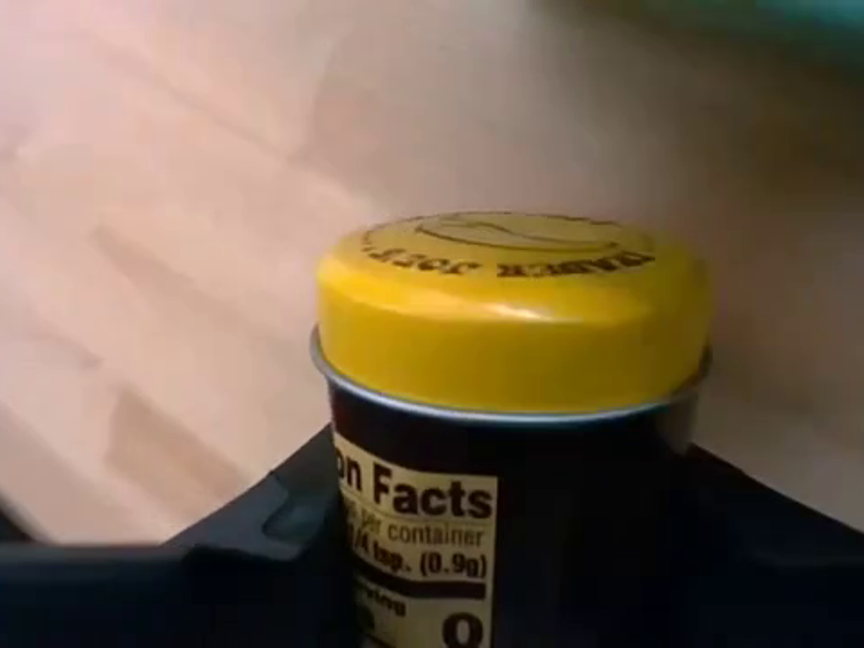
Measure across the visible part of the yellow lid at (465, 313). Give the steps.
Actual size ≈ 4.4 cm
Edge pixels: (319, 313), (708, 313)
Size in the image = 708 − 319 = 389 px
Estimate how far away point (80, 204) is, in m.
0.188
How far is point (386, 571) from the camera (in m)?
0.070
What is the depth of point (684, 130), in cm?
11.2
